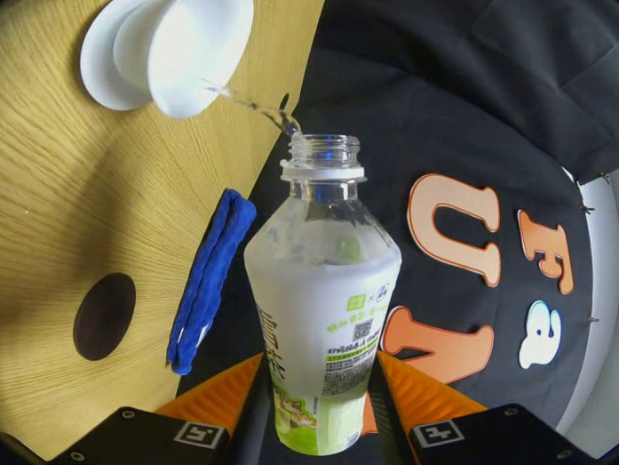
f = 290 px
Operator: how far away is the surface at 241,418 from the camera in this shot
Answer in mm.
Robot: 78 millimeters
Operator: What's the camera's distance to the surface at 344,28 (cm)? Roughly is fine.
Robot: 66 centimeters
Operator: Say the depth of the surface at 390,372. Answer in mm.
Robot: 110 millimeters
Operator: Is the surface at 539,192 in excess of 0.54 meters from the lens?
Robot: Yep
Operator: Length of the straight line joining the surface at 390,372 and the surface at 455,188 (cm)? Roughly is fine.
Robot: 66 centimeters
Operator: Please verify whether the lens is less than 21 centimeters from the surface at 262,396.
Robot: Yep
